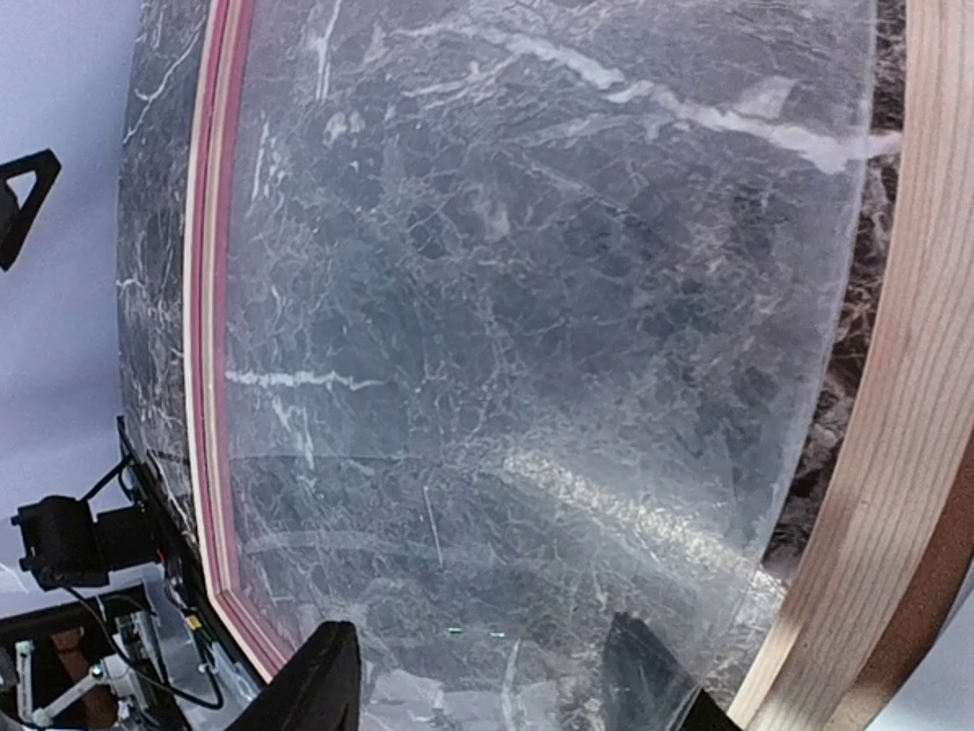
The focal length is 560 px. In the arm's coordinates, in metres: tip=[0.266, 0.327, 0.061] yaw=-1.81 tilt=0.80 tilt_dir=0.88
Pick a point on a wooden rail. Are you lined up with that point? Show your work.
Wooden rail: pixel (903, 381)
Going straight down, the gripper lands at: (620, 555)
Error right in the picture ≈ 0.061 m
Error up in the picture ≈ 0.050 m
Picture right, in the arm's axes = (cos(yaw), sin(yaw)) = (cos(-1.81), sin(-1.81)) = (-0.237, -0.972)
Picture up, in the arm's axes = (-sin(yaw), cos(yaw)) = (0.972, -0.237)
Move = error right * picture right + error up * picture up = 0.061 * (-0.237, -0.972) + 0.050 * (0.972, -0.237) = (0.034, -0.071) m
New position = tip + move = (0.266, 0.327) + (0.034, -0.071) = (0.300, 0.256) m
Length of the move = sqrt(0.034^2 + (-0.071)^2) = 0.079 m
Lined up (within 0.02 m)? 0.079 >= 0.02, so no
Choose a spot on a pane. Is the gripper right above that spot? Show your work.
Pane: pixel (544, 299)
Going straight down, the gripper lands at: (620, 555)
Error right in the picture ≈ -0.023 m
Error up in the picture ≈ 0.062 m
Picture right, in the arm's axes = (cos(yaw), sin(yaw)) = (cos(-1.81), sin(-1.81)) = (-0.237, -0.972)
Picture up, in the arm's axes = (-sin(yaw), cos(yaw)) = (0.972, -0.237)
Move = error right * picture right + error up * picture up = -0.023 * (-0.237, -0.972) + 0.062 * (0.972, -0.237) = (0.066, 0.008) m
New position = tip + move = (0.266, 0.327) + (0.066, 0.008) = (0.332, 0.335) m
Length of the move = sqrt(0.066^2 + 0.008^2) = 0.066 m
Lined up (within 0.02 m)? 0.066 >= 0.02, so no
